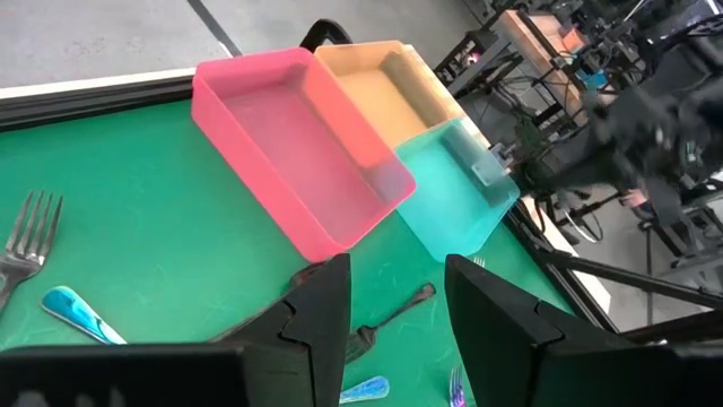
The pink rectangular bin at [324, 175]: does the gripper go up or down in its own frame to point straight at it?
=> down
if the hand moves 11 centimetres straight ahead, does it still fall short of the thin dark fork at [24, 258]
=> yes
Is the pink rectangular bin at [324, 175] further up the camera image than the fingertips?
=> yes
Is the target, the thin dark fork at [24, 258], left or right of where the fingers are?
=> left
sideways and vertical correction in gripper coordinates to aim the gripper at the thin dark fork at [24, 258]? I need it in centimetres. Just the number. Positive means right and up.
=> -26.9, -7.5
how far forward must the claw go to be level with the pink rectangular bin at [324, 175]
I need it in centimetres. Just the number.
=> 39.1
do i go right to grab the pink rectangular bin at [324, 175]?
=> no
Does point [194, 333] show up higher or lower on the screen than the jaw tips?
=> lower
